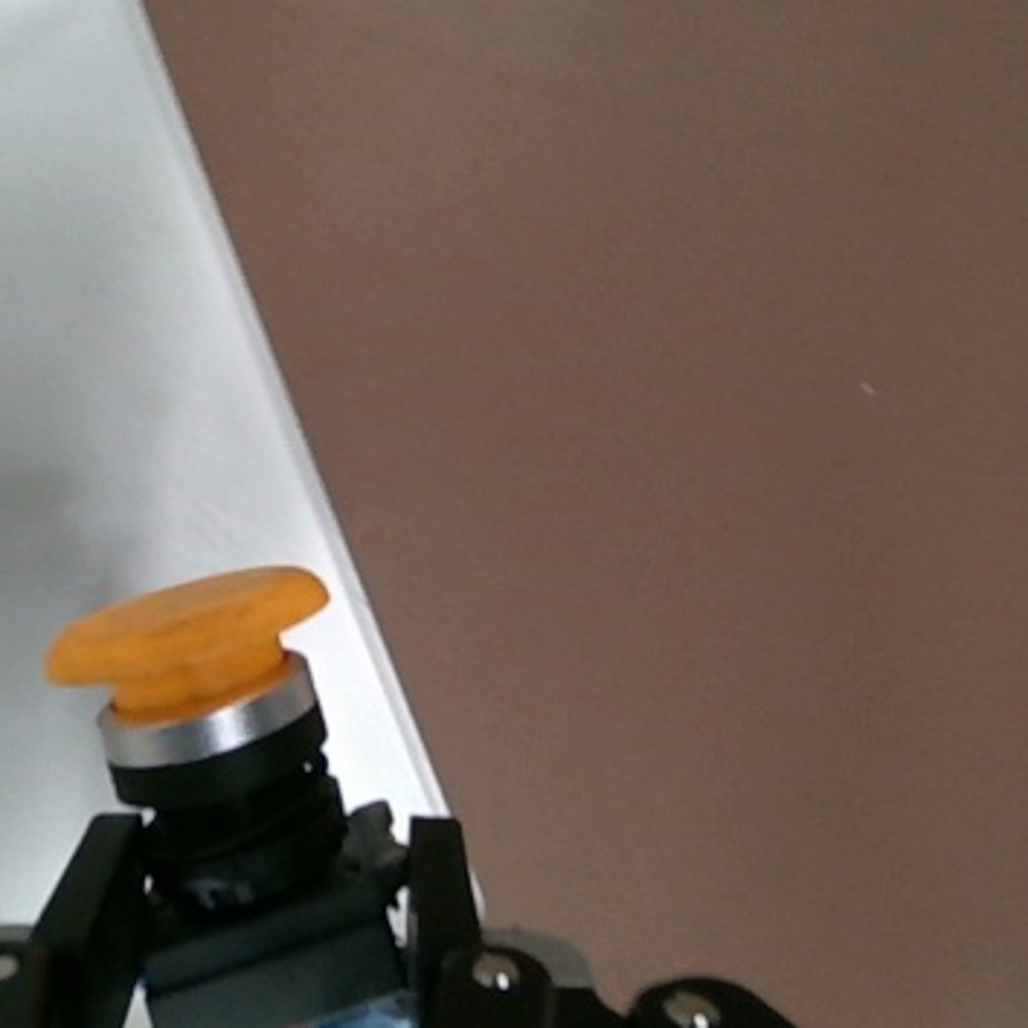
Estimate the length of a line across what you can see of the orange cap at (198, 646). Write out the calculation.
True span ≈ 3.5 cm
Edges: (68, 684), (311, 615)
Span in pixels = √((311 − 68)² + (684 − 615)²) = 253 px
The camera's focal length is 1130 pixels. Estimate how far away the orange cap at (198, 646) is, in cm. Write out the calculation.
Distance = focal length × true span / span in pixels = 1130 × 3.5 / 253 = 15.6 cm
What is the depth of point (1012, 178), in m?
0.574
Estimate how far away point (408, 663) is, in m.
0.482
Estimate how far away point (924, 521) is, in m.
0.540
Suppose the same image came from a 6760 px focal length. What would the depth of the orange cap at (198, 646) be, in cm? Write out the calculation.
Distance = focal length × true span / span in pixels = 6760 × 3.5 / 253 = 93.5 cm
